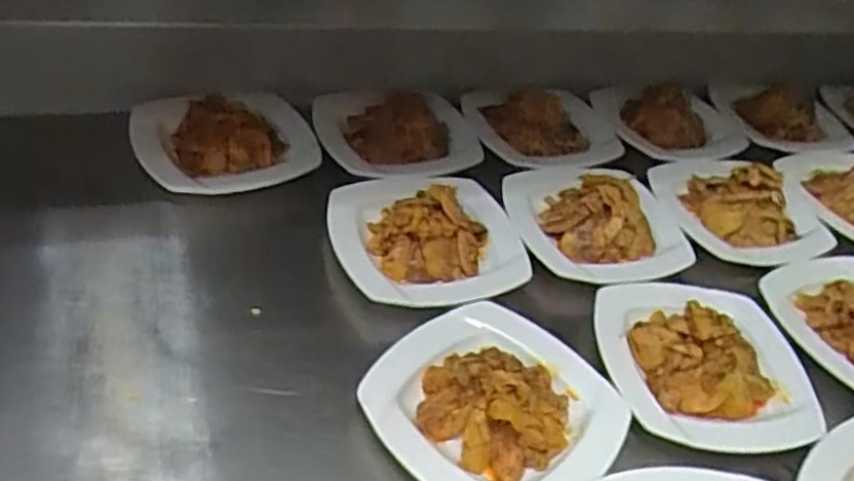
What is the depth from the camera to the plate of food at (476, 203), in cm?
77.1
